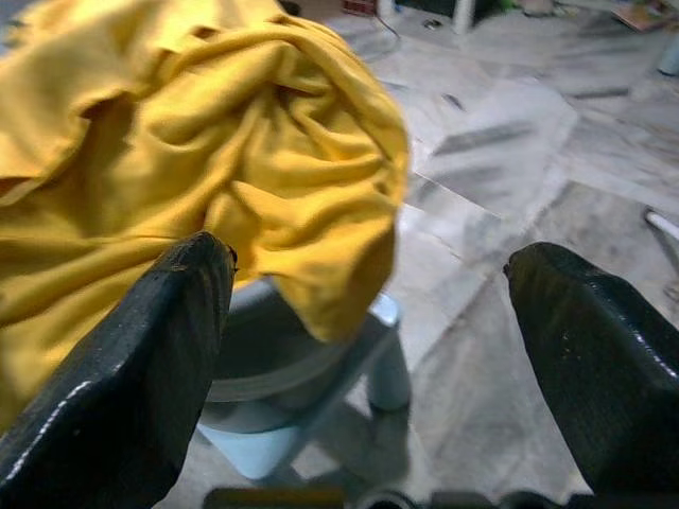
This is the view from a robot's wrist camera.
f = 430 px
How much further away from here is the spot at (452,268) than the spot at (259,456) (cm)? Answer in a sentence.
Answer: Relative to the spot at (259,456), the spot at (452,268) is further back by 48.8 cm.
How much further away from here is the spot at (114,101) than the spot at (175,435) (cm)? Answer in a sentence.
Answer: Relative to the spot at (175,435), the spot at (114,101) is further back by 18.5 cm.
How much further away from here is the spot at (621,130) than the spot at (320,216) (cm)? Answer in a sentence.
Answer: Relative to the spot at (320,216), the spot at (621,130) is further back by 99.8 cm.
